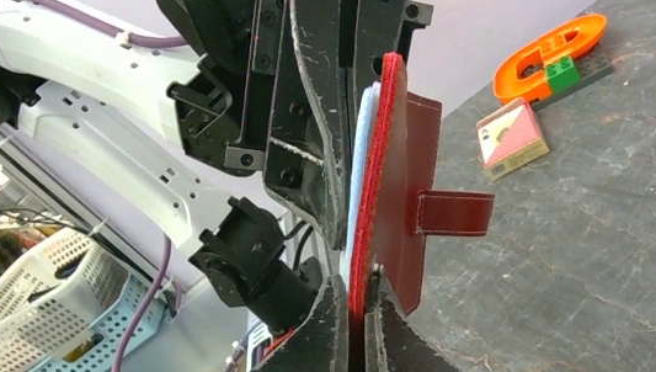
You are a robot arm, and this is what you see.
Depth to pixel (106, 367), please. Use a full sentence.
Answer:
Along the camera's viewing axis, pixel (106, 367) is 33.5in out.
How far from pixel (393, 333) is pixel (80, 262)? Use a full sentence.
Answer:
A straight line from pixel (80, 262) to pixel (393, 333) would be 32.0in long.
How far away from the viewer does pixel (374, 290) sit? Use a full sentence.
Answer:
From where the picture was taken, pixel (374, 290) is about 5.0in away.
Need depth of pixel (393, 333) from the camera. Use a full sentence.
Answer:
In camera coordinates, pixel (393, 333) has a depth of 3.9in.
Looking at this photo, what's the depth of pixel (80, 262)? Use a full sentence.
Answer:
Pixel (80, 262) appears at a camera distance of 31.9in.
